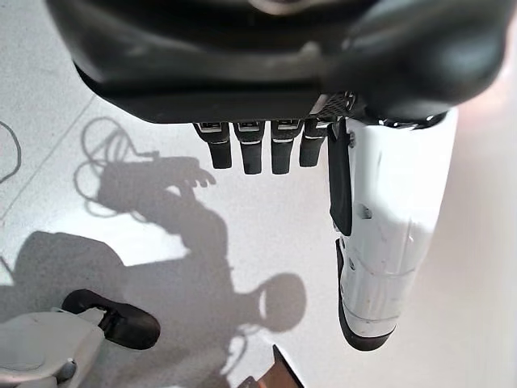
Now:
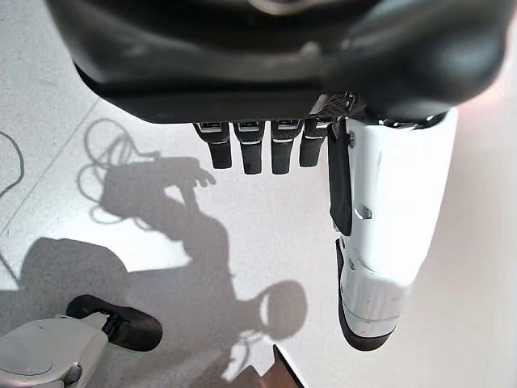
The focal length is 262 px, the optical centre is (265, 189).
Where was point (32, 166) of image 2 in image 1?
[30, 157]
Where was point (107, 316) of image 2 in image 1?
[104, 312]
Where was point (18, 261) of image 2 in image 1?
[14, 254]
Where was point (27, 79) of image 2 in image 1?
[26, 68]
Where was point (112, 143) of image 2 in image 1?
[113, 135]
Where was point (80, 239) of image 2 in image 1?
[77, 233]
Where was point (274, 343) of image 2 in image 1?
[274, 344]
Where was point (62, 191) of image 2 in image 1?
[60, 183]
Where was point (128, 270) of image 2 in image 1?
[126, 265]
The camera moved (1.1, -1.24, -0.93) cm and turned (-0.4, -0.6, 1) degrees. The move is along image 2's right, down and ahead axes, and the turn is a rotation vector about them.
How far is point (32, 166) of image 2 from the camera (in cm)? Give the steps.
Match in image 1: (30, 157)
Lens distortion: small
Corrected for the turn = (30, 157) rotated by (0.4, 0.6, -1) degrees = (34, 159)
Disparity in y = 159 - 166 = -7 px, too small to triangulate
Estimated depth ≈ 49.7 cm
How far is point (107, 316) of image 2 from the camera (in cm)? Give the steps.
Match in image 1: (104, 312)
Lens distortion: small
Corrected for the turn = (104, 312) rotated by (0.4, 0.6, -1) degrees = (110, 312)
Disparity in y = 312 - 316 = -4 px, too small to triangulate
Estimated depth ≈ 46.2 cm
